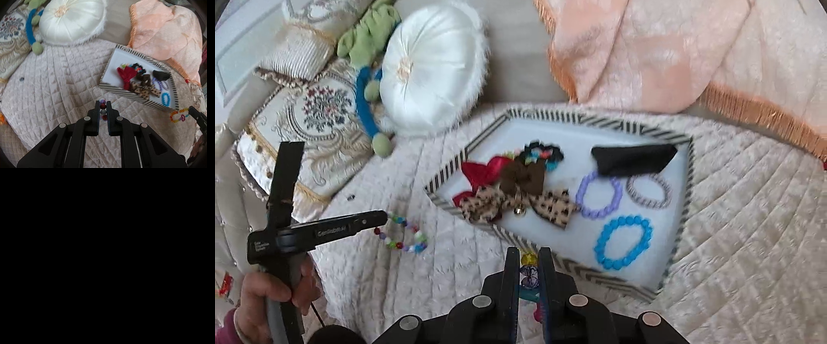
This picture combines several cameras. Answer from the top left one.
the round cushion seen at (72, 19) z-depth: 242mm
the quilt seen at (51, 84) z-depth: 214mm
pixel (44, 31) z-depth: 258mm
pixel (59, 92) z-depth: 204mm
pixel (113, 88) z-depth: 213mm
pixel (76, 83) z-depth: 231mm
